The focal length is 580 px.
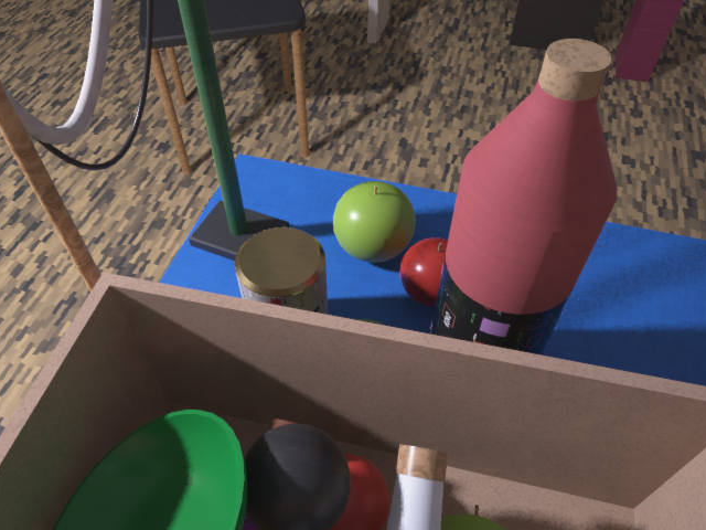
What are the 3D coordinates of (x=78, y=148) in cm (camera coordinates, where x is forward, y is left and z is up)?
(190.1, 91.5, 38.9)

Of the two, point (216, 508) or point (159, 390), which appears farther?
point (159, 390)

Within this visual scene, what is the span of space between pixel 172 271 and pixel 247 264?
0.564ft

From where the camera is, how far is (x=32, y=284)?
5.034 ft

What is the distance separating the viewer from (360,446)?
47.9 centimetres

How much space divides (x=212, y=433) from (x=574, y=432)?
0.756ft

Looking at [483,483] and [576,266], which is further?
[483,483]

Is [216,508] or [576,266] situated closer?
[216,508]

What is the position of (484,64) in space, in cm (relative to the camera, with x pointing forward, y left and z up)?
(221.5, -49.4, 75.2)

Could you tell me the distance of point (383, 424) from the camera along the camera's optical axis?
43.9 centimetres

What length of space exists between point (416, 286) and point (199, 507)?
27.9 cm

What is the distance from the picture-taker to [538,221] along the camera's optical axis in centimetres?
31.9

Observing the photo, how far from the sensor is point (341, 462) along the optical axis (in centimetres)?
33.8

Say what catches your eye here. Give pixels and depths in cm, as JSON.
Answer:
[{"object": "ball", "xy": [296, 479], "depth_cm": 31.7}, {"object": "bottle", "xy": [530, 209], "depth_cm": 31.8}]

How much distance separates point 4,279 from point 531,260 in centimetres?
159.9

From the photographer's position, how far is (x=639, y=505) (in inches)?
17.46

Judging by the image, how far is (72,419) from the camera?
357 mm

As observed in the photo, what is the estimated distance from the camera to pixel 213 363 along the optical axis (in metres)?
0.426
